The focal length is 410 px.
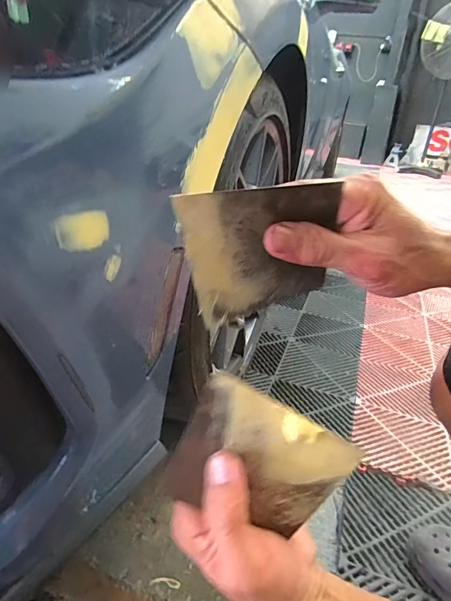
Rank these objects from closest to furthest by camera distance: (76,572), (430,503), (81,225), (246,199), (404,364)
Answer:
(246,199)
(81,225)
(76,572)
(430,503)
(404,364)

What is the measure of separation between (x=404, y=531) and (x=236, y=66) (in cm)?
75.1

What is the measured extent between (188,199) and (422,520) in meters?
0.76

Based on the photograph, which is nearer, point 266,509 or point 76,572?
point 266,509

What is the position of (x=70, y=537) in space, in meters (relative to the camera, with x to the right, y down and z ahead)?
(-0.162, 0.248, 0.428)

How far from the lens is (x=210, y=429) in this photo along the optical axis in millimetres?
247

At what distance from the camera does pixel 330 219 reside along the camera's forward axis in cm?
26.5

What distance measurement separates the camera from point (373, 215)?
0.834 ft

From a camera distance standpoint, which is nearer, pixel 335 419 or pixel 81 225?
pixel 81 225

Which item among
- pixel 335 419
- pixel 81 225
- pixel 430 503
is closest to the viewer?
pixel 81 225

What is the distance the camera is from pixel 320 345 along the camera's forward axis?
3.772 feet

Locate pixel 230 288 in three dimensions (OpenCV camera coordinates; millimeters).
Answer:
(4, -9, 297)

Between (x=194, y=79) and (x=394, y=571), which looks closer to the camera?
(x=194, y=79)

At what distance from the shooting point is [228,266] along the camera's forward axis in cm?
27.7

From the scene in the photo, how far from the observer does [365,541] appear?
668 millimetres

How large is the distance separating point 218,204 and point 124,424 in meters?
0.30

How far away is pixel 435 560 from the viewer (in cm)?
60.9

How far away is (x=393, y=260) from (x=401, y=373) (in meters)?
0.97

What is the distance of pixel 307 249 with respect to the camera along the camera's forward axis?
9.84 inches

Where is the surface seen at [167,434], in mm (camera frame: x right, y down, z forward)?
(-106, 244, 743)

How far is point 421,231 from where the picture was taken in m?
0.26

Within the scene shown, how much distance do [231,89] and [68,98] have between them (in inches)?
8.55

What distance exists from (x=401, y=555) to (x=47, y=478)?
0.58 metres
